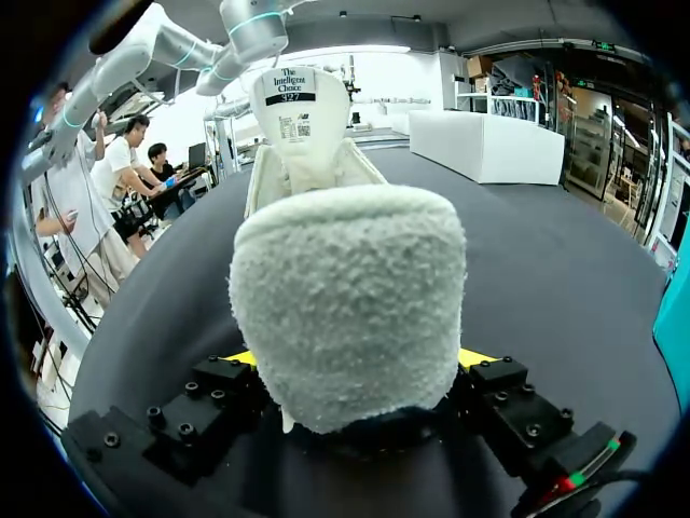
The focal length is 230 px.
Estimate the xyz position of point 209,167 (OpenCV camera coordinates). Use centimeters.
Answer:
(-141.9, -91.8, 162.7)

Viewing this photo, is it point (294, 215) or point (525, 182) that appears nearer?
point (294, 215)

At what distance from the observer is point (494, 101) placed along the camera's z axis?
2.50 metres

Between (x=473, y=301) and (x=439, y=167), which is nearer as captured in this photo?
(x=473, y=301)

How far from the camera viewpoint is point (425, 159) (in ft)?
1.84

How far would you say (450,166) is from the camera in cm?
46.4

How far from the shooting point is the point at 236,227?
309 millimetres

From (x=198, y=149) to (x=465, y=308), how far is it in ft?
7.78

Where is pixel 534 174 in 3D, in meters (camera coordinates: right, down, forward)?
(0.398, -0.211, 0.378)

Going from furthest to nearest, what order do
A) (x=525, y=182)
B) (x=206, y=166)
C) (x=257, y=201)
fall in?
1. (x=206, y=166)
2. (x=525, y=182)
3. (x=257, y=201)

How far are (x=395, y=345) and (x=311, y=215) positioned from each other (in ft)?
0.12

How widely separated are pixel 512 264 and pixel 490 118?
0.30 m

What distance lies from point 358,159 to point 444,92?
5.13 m

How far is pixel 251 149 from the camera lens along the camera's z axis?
3473 mm

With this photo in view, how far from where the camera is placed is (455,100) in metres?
3.52

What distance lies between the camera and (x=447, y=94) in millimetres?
3456

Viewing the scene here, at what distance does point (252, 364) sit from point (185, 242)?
1.128 ft

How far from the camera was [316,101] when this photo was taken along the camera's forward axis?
0.12 m

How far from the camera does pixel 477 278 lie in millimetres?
178

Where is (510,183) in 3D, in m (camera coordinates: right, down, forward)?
(0.320, -0.176, 0.388)

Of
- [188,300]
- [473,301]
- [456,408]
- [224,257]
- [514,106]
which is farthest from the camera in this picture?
[514,106]

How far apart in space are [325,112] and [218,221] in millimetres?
326
